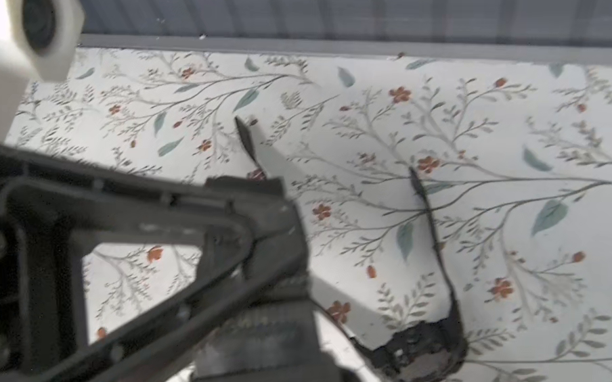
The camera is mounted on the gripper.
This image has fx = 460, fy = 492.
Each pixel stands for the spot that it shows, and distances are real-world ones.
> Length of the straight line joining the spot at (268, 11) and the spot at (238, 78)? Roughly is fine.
0.09m
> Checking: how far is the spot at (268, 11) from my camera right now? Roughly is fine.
0.53m
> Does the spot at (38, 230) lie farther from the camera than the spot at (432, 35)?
No
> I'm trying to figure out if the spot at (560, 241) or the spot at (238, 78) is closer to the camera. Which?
The spot at (560, 241)
